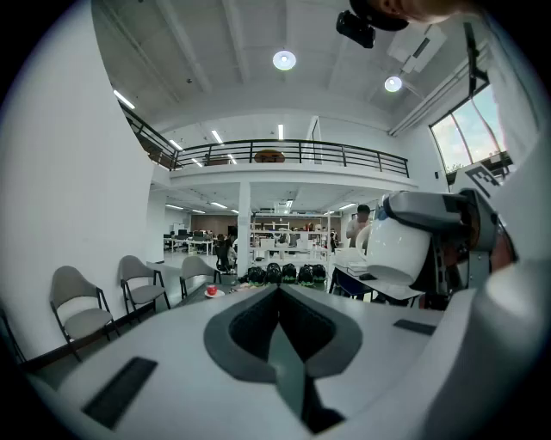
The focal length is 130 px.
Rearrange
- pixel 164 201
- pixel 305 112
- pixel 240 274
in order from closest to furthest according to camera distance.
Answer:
1. pixel 240 274
2. pixel 305 112
3. pixel 164 201

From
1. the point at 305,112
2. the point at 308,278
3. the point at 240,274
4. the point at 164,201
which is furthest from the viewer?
the point at 164,201

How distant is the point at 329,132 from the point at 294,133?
2433 millimetres

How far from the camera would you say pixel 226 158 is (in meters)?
3.42

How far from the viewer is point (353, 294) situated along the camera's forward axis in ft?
4.27

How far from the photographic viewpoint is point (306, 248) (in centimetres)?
301.9

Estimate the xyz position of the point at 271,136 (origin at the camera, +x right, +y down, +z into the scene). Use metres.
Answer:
(-0.221, -4.127, 5.689)

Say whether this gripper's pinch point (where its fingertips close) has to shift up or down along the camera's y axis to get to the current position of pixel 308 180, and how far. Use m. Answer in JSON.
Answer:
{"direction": "up", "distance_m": 1.040}

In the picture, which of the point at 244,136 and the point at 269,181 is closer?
the point at 269,181

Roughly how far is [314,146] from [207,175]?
3.14 m

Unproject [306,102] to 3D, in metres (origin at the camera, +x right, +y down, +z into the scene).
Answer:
(0.989, -3.804, 3.272)

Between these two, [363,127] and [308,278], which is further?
[363,127]

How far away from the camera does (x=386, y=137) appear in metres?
3.40

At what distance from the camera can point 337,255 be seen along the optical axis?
1600mm

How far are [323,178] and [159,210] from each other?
5.78 m

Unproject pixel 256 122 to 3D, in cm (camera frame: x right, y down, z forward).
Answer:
(-87.6, -430.9, 486.7)

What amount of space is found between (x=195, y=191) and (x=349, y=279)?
535.3 centimetres

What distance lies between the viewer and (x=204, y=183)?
312.5cm

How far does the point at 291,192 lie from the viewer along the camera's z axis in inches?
185.12

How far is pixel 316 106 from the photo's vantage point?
3.29 metres

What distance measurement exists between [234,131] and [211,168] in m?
3.77

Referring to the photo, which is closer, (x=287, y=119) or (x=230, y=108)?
(x=230, y=108)

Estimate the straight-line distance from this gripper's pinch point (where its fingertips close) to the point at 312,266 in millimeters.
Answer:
2990

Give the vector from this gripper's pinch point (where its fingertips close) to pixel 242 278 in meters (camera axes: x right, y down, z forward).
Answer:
(-0.749, 1.214, 2.555)

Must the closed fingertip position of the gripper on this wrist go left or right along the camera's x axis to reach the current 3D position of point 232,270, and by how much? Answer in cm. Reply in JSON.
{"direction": "left", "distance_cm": 127.3}

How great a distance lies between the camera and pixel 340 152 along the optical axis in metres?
3.35

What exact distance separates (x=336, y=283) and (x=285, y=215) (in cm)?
185.7
